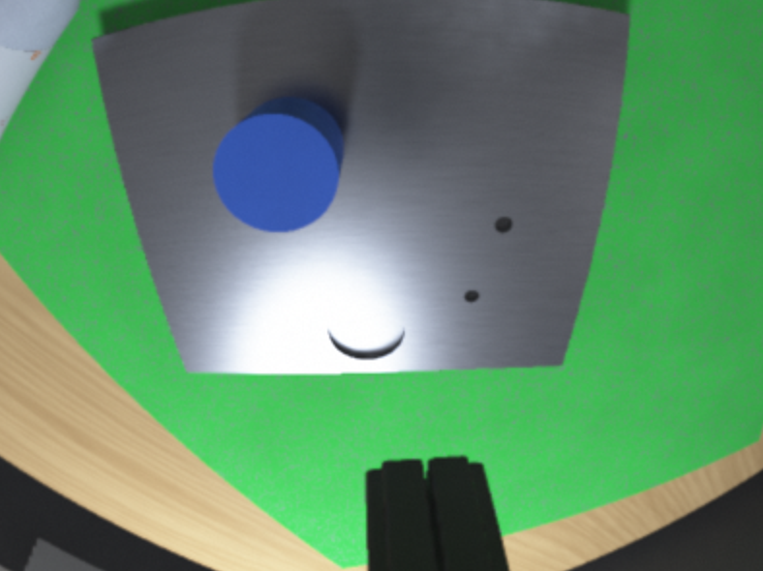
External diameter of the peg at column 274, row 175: 43 millimeters
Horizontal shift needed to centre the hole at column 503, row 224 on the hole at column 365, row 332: 84 millimeters
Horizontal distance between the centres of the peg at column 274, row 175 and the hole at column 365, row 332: 96 millimeters
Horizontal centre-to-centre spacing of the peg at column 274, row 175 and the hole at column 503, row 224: 93 millimeters
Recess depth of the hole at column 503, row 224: 5 millimeters
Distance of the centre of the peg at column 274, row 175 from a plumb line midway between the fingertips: 56 millimeters
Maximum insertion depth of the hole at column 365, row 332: 5 millimeters
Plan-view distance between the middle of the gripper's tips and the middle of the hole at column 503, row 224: 45 millimeters
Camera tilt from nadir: 33°
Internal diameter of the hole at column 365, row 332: 38 millimeters
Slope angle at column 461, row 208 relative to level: 0°
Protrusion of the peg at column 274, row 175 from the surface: 31 millimeters
